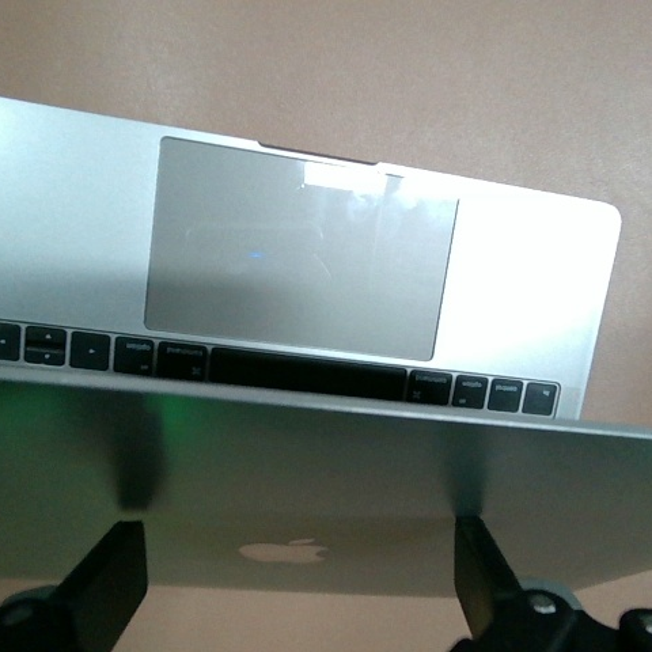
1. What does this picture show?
A silver laptop with black keys sits on a plain tan surface, seen from behind its screen, with two black gripper fingers at the bottom of the view.
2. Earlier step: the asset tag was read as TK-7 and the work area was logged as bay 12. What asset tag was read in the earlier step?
TK-7
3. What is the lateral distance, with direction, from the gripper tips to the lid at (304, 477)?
0.003 m right
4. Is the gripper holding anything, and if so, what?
No, nothing appears to be held.
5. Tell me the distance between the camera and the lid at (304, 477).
0.124 m
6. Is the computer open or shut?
It is open.
